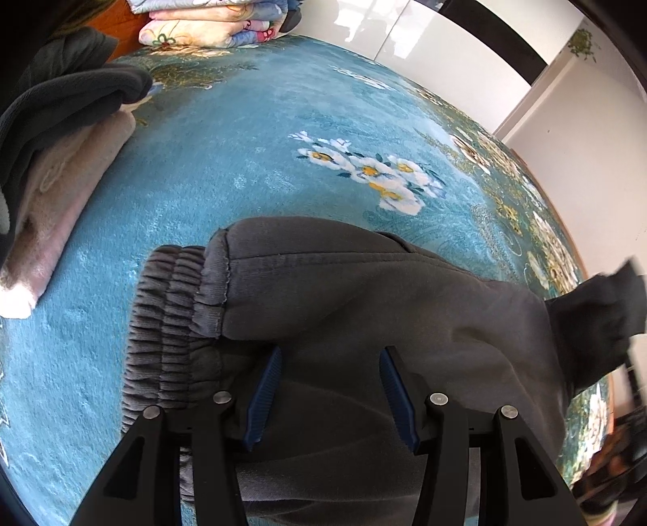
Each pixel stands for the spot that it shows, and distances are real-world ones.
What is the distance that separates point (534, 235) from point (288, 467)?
26.38 inches

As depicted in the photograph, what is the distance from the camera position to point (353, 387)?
13.6cm

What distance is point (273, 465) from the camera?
0.100 m

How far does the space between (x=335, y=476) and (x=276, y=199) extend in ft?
0.709

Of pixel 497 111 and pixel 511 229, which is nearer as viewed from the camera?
pixel 511 229

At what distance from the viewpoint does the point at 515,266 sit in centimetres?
32.0

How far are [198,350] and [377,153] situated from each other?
33.7 cm

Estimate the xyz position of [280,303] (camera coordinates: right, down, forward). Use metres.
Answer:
(-0.022, 0.009, 0.116)

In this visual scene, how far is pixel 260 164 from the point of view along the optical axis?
0.231 metres

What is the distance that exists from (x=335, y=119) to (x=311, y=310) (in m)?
0.352

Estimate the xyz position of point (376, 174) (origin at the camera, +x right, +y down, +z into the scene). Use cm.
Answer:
(6.2, -13.8, 29.0)

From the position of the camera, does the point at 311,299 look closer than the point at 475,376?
Yes

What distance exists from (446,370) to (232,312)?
15.4 cm

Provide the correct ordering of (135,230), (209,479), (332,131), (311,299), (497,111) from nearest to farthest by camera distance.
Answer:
(209,479) < (311,299) < (135,230) < (332,131) < (497,111)

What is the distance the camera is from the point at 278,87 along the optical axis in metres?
0.350

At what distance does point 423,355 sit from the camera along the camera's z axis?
161 millimetres

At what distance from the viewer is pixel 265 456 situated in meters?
0.102

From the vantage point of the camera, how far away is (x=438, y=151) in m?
0.430

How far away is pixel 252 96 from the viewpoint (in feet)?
1.000

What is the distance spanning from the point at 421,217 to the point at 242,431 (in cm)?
28.4

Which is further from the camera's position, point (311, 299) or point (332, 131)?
point (332, 131)

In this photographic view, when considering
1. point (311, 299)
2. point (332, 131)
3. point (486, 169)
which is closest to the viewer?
point (311, 299)

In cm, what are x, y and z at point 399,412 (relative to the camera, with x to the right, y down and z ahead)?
(2.7, 4.7, 8.0)
